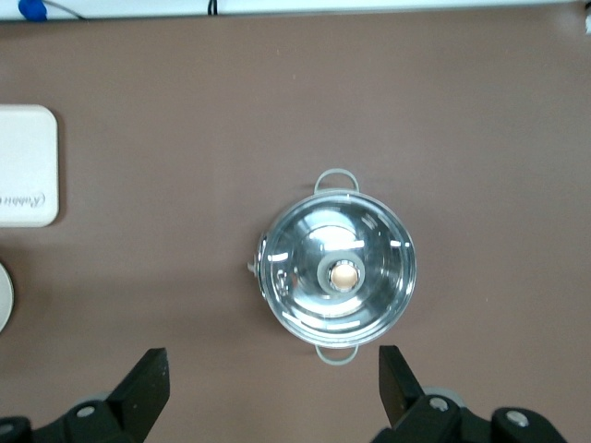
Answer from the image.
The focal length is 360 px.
What's the spatial distance between the surface at (499, 101) and the surface at (561, 141)? (in cm)
Answer: 14.8 centimeters
Find the depth of the surface at (13, 204). (in cm)
Answer: 65.1 centimeters
how far away is the surface at (296, 130) from the camera in this shot
(in cm)
Answer: 67.6 centimeters
What's the distance from my viewpoint to the surface at (499, 101)? (in cm)
Answer: 68.9 centimeters
